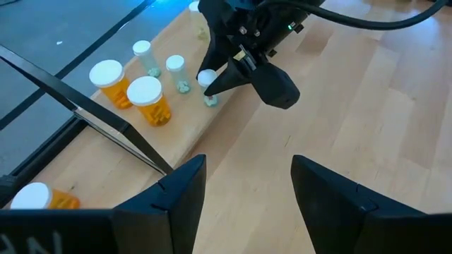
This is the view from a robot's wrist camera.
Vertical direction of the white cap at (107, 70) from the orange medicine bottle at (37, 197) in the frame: up
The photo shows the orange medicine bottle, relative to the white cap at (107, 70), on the left.
